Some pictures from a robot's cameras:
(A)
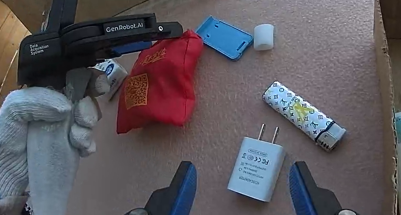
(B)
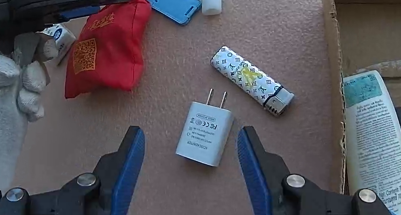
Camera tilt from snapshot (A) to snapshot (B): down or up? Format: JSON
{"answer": "down"}
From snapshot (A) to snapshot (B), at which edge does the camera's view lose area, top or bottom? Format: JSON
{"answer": "top"}
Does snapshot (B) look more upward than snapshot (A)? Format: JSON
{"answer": "no"}
